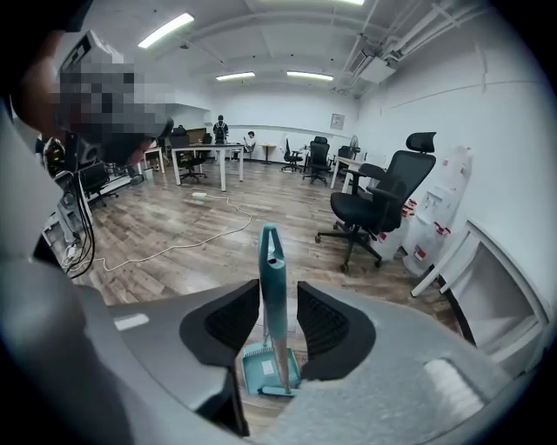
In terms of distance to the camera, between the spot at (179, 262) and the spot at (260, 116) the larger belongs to the spot at (260, 116).
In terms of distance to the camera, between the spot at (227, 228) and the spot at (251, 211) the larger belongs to the spot at (251, 211).
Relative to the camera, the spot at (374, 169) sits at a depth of 1.48 metres.
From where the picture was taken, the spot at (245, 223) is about 1.40 metres away.
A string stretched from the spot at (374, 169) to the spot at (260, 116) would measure 4.46 metres.
